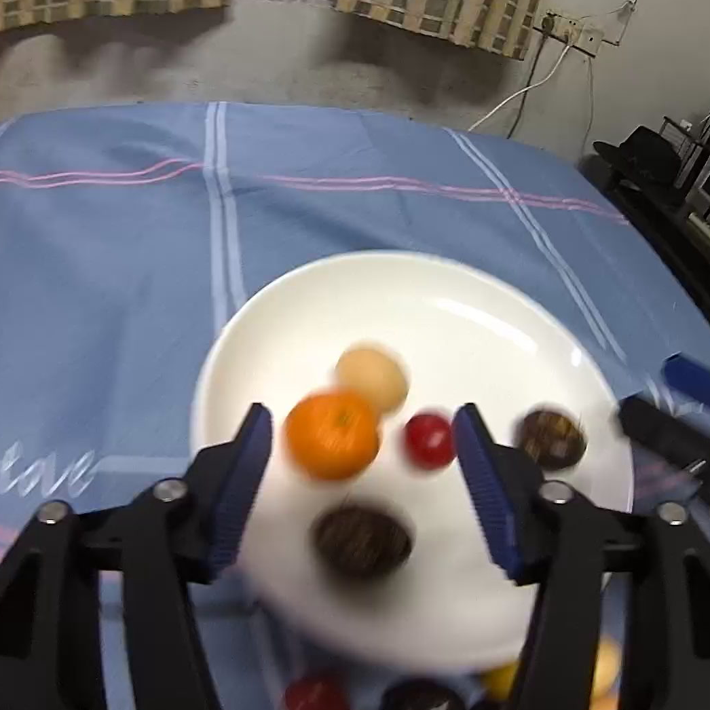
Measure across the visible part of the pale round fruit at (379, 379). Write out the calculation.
True size ≈ 4.1 cm
Endpoints: (343, 353), (405, 398)
Apparent size = √((405 - 343)² + (398 - 353)²) = 77 px
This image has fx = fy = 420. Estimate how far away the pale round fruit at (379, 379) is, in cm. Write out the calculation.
Depth = focal length × true size / apparent size = 420 × 4.1 / 77 = 22.4 cm
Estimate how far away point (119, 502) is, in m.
0.15
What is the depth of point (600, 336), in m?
0.31
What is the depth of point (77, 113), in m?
0.40
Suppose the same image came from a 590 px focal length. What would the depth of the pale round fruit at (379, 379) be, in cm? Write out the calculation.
Depth = focal length × true size / apparent size = 590 × 4.1 / 77 = 31.4 cm
